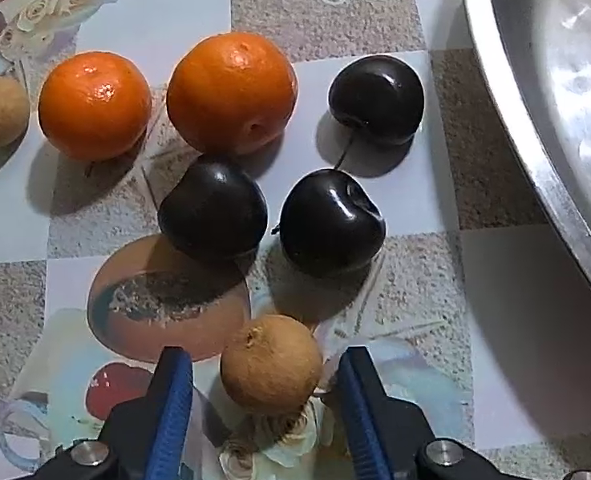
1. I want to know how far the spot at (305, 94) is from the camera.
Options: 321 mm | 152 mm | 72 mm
152 mm
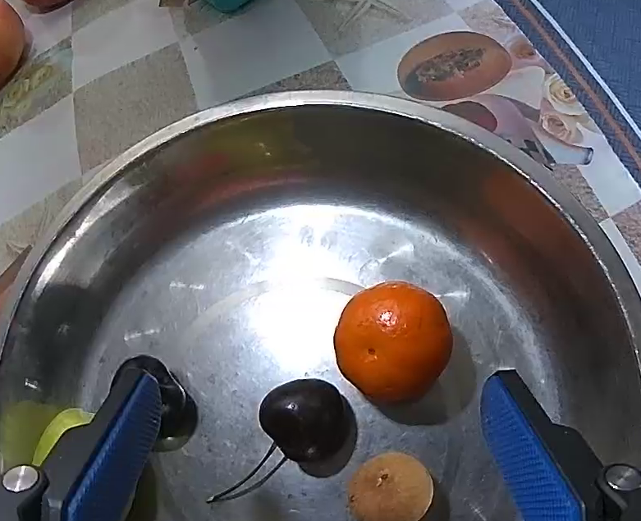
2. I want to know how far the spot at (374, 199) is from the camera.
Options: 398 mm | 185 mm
185 mm
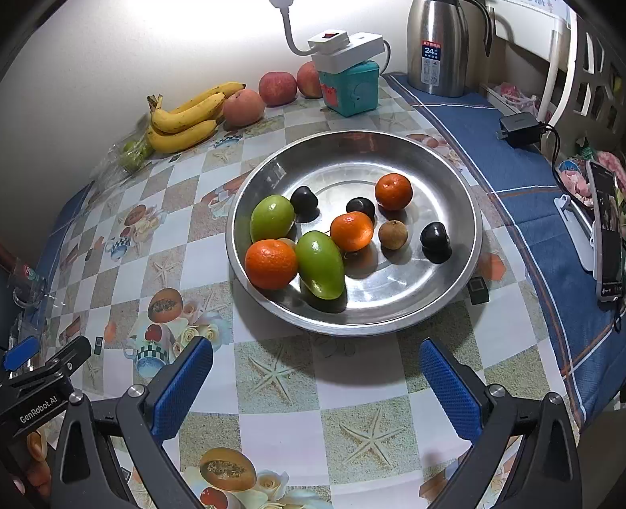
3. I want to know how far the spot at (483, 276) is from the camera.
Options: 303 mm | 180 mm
180 mm
